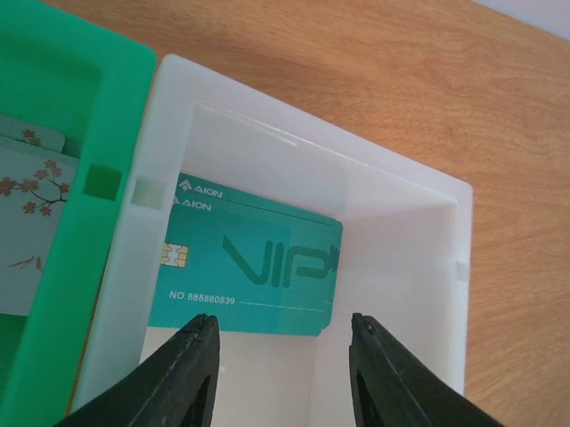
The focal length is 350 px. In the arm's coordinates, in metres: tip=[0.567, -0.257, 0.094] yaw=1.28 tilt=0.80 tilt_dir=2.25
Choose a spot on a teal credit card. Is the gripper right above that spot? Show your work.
Teal credit card: pixel (250, 260)
Spot straight below the gripper: (214, 313)
Offset right in the image ≈ 0.015 m
Offset up in the image ≈ 0.023 m
Image right, in the arm's axes = (cos(yaw), sin(yaw)) = (cos(1.28), sin(1.28)) = (0.287, 0.958)
Image up, in the arm's axes = (-sin(yaw), cos(yaw)) = (-0.958, 0.287)
Move = offset right * image right + offset up * image up = 0.015 * (0.287, 0.958) + 0.023 * (-0.958, 0.287) = (-0.018, 0.021) m
Target = tip + move = (0.567, -0.257) + (-0.018, 0.021) = (0.549, -0.236) m
Length of the move = sqrt((-0.018)^2 + 0.021^2) = 0.028 m
Lined up (within 0.02 m)? 0.028 >= 0.02, so no
